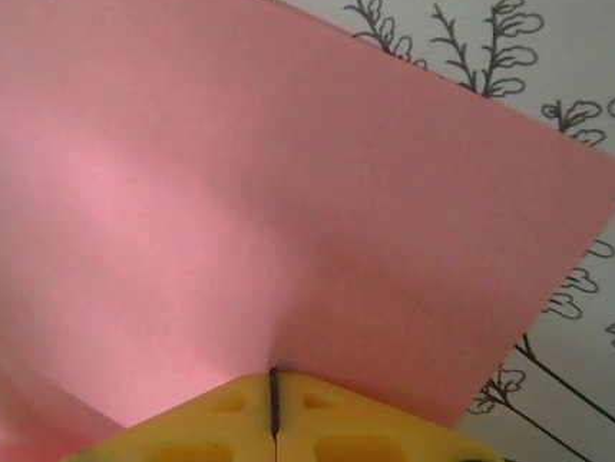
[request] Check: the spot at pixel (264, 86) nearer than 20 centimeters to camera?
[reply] Yes.
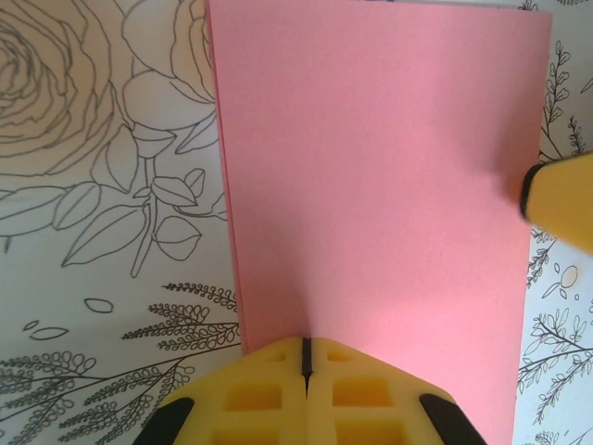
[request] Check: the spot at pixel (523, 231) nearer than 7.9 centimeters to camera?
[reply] No.
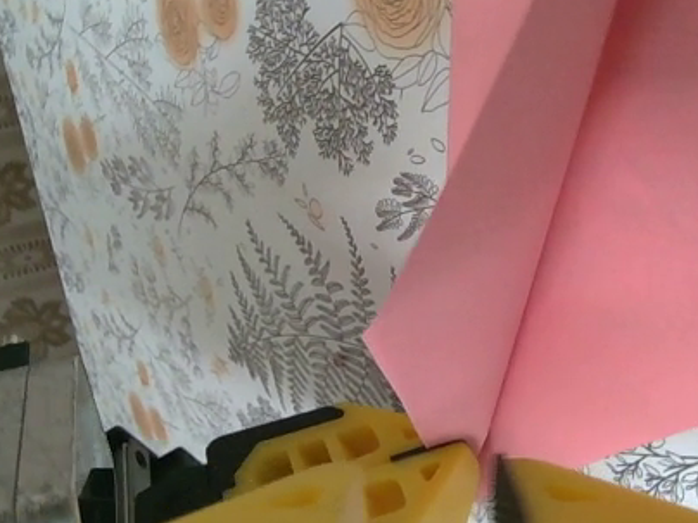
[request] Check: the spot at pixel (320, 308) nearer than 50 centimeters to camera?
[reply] Yes.
